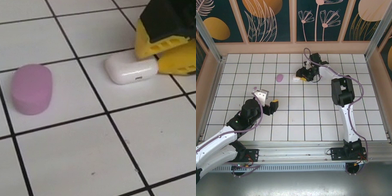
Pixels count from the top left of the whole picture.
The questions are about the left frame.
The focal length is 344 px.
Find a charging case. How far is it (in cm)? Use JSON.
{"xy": [131, 68], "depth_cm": 39.6}
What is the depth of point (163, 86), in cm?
41.1
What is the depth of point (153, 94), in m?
0.40
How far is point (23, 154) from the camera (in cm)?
32.3
